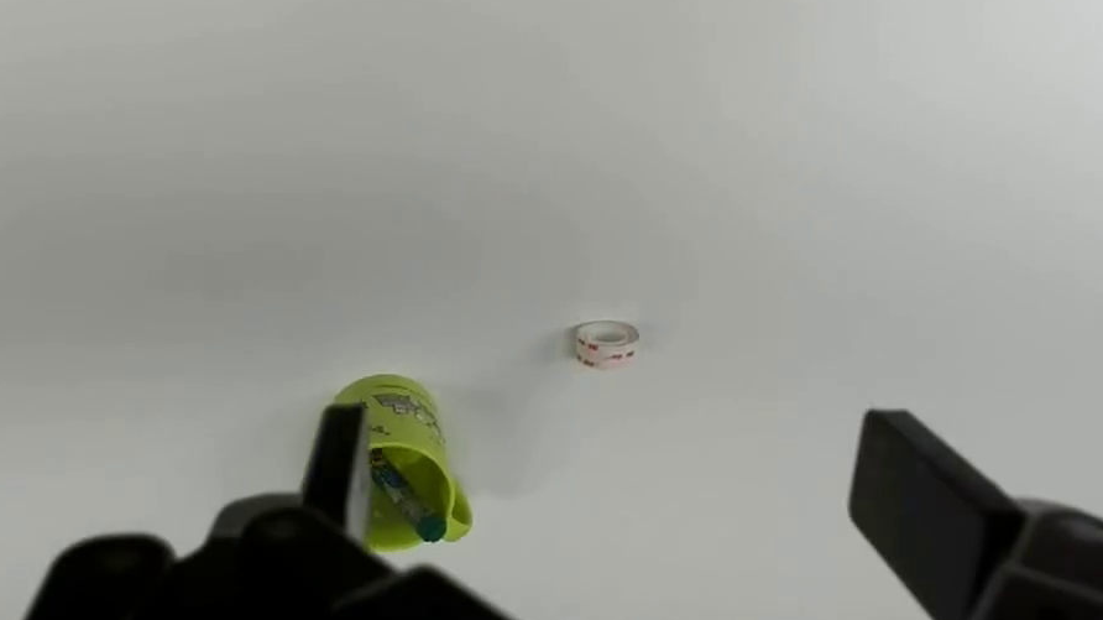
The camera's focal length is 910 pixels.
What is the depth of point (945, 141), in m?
0.622
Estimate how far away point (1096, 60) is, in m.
0.607
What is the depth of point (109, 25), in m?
0.535
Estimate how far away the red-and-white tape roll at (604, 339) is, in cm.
61.6
